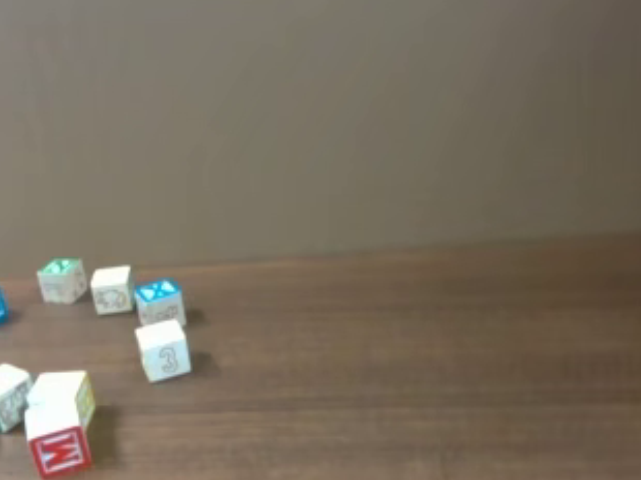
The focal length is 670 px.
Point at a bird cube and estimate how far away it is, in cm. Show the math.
Pixel: (164, 352)
Edges: (156, 323), (170, 377)
Size in the image = √((170 - 156)² + (377 - 323)²) = 56 px
Real size ≈ 3.9 cm
Distance = focal length · real size / size in the image = 670 · 3.9 / 56 = 46.7 cm
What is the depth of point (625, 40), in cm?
54.3
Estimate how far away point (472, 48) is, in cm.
55.0
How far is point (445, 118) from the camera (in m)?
0.576
